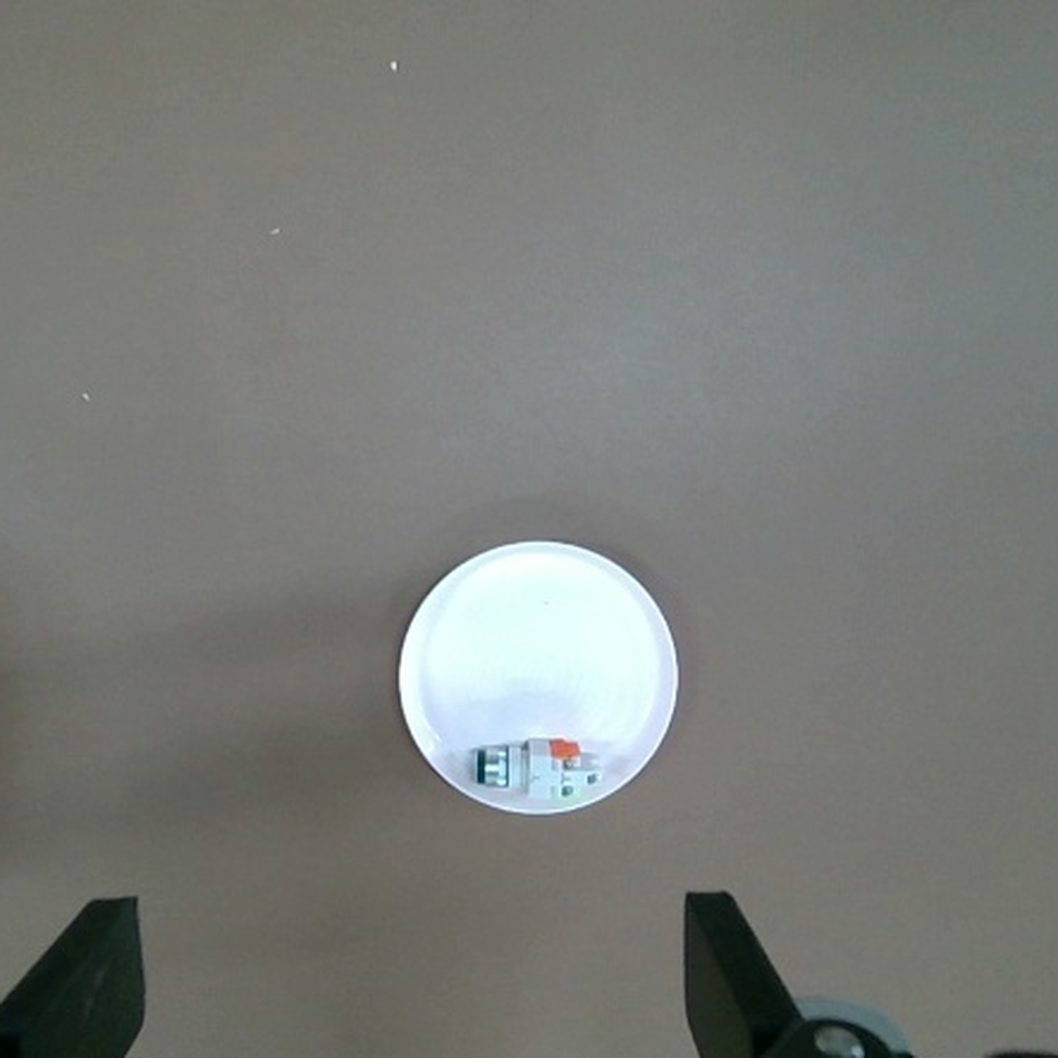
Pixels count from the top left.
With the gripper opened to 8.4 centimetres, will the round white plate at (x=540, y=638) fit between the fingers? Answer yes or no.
no

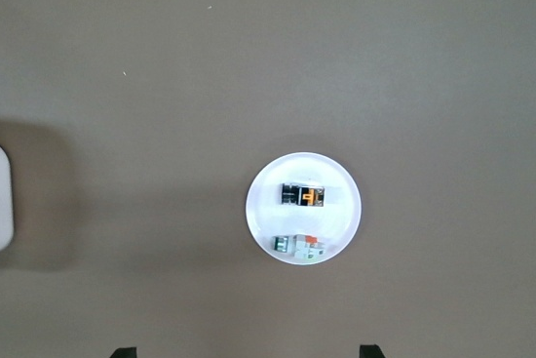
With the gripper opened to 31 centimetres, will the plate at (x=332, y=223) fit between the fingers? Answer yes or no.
yes

